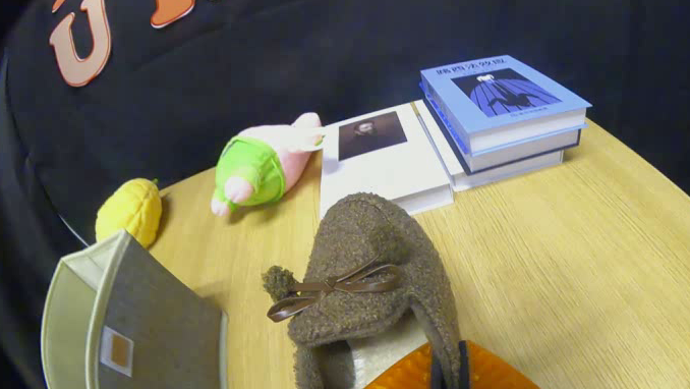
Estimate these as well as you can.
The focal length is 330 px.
point <448, 60> observed depth ... 0.669m.
straight-line distance point <421, 61> to point <656, 258> ... 0.635m.
further back: point <656, 258> or point <434, 77> ... Point <434, 77>.
depth to point <183, 324> ... 0.286m.
proximity winner point <309, 102> vs point <350, 34> ... Point <350, 34>.
measured depth of point <421, 61> ... 0.674m.
